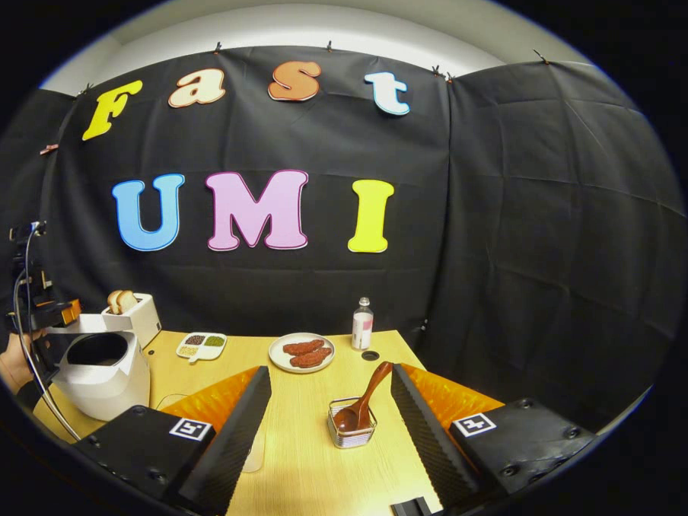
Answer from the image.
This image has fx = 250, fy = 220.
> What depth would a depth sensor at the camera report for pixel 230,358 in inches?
24.6 in
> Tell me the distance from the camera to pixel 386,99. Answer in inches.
33.2 in
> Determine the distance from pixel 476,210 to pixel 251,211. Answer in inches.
34.5 in
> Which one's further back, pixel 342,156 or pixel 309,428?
pixel 342,156
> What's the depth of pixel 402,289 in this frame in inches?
40.2 in
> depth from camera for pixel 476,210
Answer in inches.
35.1 in
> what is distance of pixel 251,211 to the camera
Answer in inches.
30.9 in
